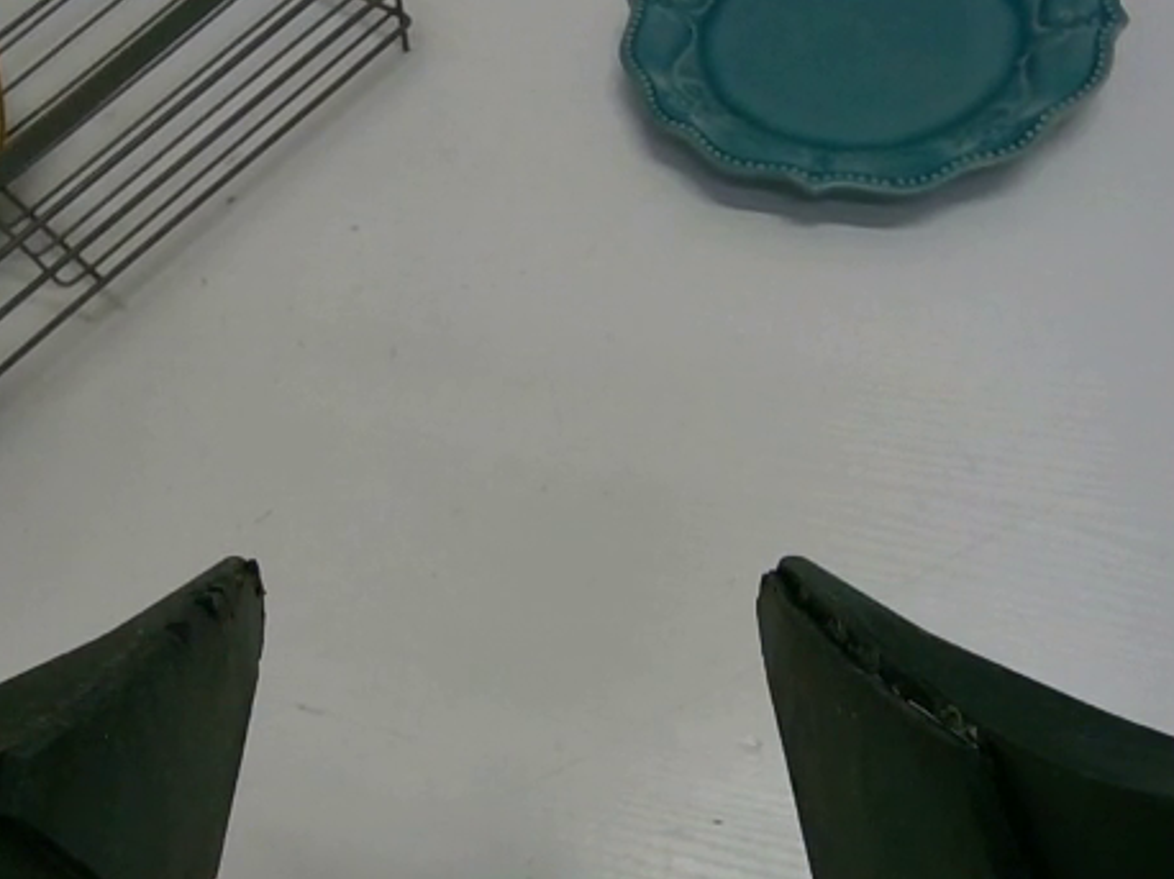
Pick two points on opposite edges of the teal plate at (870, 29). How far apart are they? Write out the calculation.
Physical size ≈ 19.6 cm
Opposite edges: (628, 11), (1114, 44)
Size in pixels = √((1114 − 628)² + (44 − 11)²) = 487 px
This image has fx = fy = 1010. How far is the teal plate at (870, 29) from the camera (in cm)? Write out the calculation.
Distance = focal length × physical size / size in pixels = 1010 × 19.6 / 487 = 40.6 cm
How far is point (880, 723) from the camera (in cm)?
10.0
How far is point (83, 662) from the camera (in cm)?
10.3
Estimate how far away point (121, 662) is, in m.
0.102
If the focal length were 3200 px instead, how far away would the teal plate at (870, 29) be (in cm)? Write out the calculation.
Distance = focal length × physical size / size in pixels = 3200 × 19.6 / 487 = 128.8 cm
